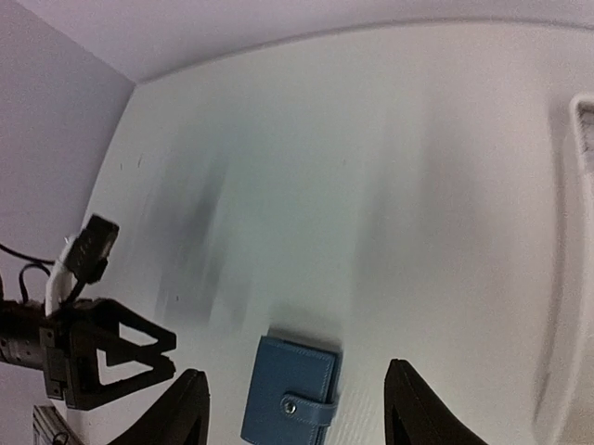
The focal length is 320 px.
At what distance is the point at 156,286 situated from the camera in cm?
37.2

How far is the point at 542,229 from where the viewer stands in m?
0.19

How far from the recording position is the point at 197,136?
41.1 centimetres

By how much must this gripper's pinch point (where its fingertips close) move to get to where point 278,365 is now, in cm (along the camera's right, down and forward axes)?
(-0.9, 6.8, 15.7)

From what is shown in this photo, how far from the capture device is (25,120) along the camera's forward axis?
1.400 ft

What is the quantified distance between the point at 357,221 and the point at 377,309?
77mm

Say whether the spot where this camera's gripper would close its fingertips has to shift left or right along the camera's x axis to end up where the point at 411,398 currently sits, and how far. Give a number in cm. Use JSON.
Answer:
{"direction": "right", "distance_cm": 3.3}

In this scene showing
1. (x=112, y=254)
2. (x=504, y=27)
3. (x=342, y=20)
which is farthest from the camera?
(x=112, y=254)

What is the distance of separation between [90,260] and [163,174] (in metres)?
0.23

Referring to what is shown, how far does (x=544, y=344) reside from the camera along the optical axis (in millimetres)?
172

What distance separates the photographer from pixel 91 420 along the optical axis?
38.1 centimetres

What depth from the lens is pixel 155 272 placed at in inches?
14.93

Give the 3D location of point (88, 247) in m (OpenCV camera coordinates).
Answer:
(-0.156, 0.019, 0.213)

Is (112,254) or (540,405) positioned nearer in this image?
(540,405)

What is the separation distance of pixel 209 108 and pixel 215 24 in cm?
15.7

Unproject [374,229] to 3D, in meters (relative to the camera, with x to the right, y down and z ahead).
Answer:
(0.071, 0.005, 0.263)

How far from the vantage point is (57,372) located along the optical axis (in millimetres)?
169

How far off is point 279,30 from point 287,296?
0.36m

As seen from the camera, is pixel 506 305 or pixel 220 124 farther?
pixel 220 124

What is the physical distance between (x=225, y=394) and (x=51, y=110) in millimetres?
585

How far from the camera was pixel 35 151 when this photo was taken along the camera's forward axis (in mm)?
456

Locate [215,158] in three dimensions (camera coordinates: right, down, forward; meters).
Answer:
(-0.092, -0.080, 0.379)

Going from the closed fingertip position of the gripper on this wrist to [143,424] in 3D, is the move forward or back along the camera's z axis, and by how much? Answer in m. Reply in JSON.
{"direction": "back", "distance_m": 0.032}

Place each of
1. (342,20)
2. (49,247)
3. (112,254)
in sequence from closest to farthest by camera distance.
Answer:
(342,20) < (112,254) < (49,247)

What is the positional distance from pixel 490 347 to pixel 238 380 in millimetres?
227

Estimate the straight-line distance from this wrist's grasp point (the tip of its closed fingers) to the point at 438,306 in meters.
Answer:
0.17

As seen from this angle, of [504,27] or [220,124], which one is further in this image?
[220,124]
